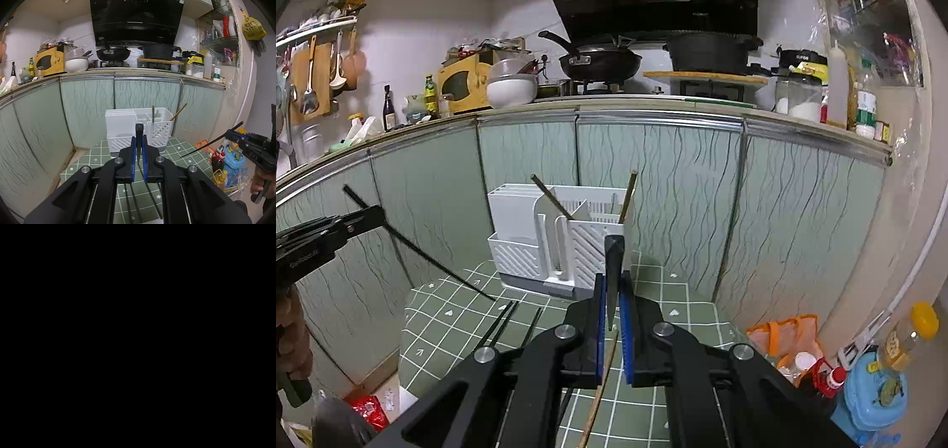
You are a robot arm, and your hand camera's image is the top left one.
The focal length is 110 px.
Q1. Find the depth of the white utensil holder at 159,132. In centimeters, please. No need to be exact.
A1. around 39 cm

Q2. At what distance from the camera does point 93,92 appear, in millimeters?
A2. around 682 mm

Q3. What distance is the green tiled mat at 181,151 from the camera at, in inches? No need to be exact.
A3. around 18 in

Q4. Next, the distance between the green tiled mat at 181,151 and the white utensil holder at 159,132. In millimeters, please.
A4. around 180 mm

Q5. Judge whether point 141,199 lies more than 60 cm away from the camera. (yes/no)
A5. no

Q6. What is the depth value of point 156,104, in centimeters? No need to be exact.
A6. around 73 cm

